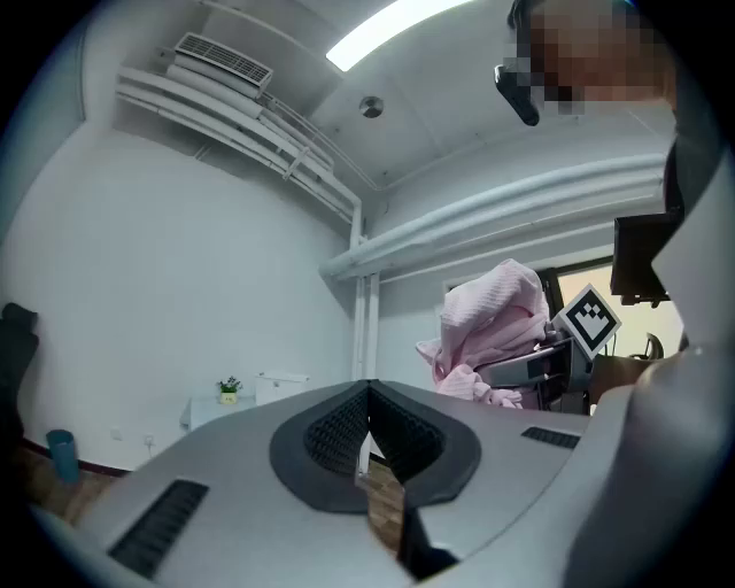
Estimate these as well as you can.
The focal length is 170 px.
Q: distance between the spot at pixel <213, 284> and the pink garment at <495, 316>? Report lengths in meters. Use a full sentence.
The segment joining the spot at pixel <213, 284> and the pink garment at <495, 316> has a length of 1.349 meters.
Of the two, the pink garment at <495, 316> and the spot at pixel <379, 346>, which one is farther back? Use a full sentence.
Ranking the pink garment at <495, 316> and the spot at pixel <379, 346> by depth, the farther comes out as the spot at pixel <379, 346>.
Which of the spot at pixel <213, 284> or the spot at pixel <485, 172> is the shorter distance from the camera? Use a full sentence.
Between the spot at pixel <213, 284> and the spot at pixel <485, 172>, the one closer to the camera is the spot at pixel <213, 284>.
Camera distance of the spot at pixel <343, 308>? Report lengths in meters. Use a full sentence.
The spot at pixel <343, 308> is at a depth of 1.752 meters.
